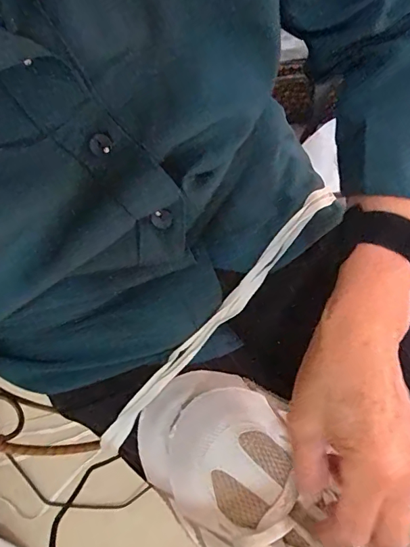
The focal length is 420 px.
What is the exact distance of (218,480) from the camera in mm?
288

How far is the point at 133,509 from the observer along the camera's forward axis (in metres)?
0.780

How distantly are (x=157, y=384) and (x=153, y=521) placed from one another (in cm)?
56.7

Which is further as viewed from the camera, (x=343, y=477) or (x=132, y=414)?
(x=132, y=414)

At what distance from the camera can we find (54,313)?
0.300 m

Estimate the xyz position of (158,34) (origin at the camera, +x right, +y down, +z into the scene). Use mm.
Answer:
(-25, -128, 224)

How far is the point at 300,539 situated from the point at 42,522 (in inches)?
25.49

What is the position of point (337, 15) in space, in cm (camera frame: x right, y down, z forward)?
(7.4, -14.4, 23.4)

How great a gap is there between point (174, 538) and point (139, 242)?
70.8 centimetres

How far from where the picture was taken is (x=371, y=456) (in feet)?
0.686

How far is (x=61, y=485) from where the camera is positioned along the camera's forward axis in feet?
2.436

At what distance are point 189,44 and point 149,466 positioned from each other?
30.3 cm

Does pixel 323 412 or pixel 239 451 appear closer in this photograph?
pixel 323 412

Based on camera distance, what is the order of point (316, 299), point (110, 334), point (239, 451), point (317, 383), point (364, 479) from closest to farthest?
point (364, 479), point (317, 383), point (239, 451), point (110, 334), point (316, 299)

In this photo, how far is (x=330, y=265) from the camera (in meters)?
0.374

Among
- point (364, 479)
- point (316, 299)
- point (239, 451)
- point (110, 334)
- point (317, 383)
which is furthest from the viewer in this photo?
point (316, 299)

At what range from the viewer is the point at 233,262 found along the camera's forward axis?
0.338 meters

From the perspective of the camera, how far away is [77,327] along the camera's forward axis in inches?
12.43

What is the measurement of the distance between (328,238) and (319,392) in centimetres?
17.6

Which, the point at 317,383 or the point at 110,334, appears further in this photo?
the point at 110,334

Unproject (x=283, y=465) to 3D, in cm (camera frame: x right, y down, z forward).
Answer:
(5.6, 13.6, 29.7)

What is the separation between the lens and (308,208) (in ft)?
1.244

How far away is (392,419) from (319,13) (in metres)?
0.225
